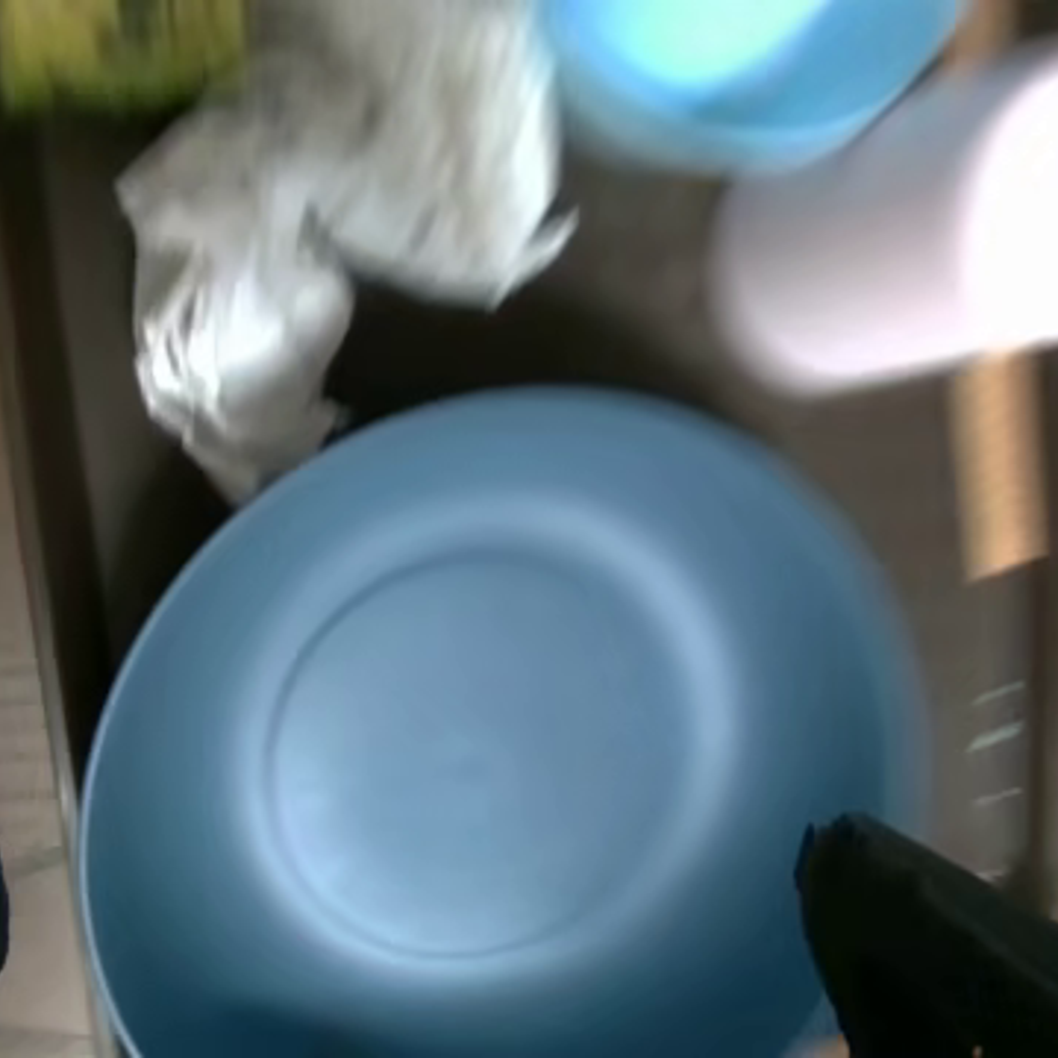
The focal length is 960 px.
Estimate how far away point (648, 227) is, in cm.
25.4
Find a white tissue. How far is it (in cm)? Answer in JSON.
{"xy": [374, 163], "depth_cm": 20.9}
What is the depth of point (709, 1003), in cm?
26.4
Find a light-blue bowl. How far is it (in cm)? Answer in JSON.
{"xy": [774, 101], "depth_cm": 21.4}
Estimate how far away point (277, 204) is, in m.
0.21
